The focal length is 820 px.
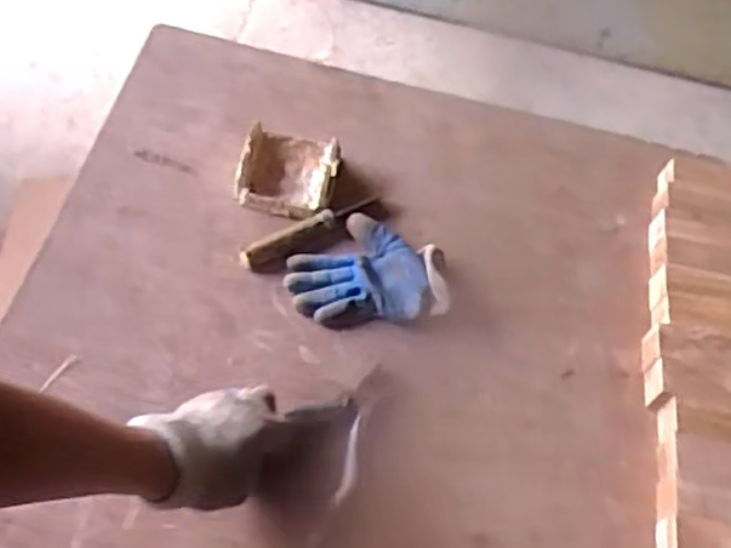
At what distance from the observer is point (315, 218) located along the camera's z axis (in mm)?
933

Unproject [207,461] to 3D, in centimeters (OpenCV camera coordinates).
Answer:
(-12.8, 15.2, 66.7)

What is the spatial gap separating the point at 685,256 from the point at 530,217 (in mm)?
186

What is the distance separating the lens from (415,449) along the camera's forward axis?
805mm

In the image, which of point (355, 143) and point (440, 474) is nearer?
point (440, 474)

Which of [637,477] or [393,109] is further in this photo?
[393,109]

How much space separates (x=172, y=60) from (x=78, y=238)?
281 millimetres

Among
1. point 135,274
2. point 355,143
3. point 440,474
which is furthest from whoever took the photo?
point 355,143

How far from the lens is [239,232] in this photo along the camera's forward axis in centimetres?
92.4

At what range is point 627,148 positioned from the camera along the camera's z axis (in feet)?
3.511

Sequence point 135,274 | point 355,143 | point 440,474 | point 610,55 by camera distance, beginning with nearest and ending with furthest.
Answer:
point 440,474 < point 135,274 < point 355,143 < point 610,55

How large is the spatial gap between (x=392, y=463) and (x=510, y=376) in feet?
0.577

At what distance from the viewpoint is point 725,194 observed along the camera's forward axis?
3.311 ft

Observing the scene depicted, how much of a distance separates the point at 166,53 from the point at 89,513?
0.583 meters

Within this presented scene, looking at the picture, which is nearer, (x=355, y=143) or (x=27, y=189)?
(x=355, y=143)

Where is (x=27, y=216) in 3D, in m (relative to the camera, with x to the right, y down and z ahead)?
(-0.567, -0.097, 1.379)

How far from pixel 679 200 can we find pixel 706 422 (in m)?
0.290

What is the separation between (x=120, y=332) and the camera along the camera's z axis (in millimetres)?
841

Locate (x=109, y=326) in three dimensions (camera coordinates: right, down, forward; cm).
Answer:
(-26.3, 5.4, 84.4)

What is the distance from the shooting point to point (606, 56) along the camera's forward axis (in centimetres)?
219.4

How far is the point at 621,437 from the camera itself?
2.814ft

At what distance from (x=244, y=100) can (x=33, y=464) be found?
2.029 feet

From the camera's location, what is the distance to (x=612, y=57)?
2.202 meters
